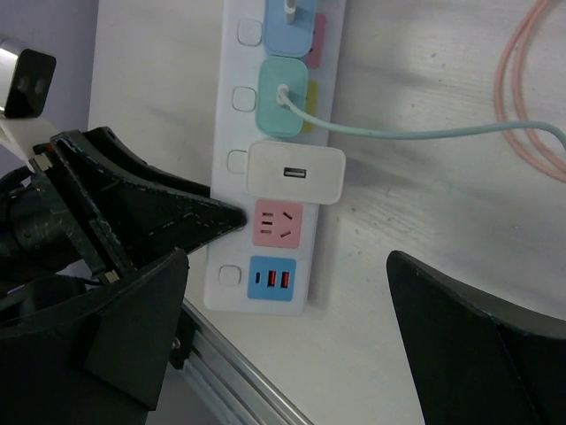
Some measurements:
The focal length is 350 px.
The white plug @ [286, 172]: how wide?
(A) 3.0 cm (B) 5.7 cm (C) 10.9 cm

(A) 3.0 cm

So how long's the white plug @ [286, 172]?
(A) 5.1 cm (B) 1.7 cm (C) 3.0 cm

(A) 5.1 cm

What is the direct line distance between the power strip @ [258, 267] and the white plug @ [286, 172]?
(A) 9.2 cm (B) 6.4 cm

(A) 9.2 cm

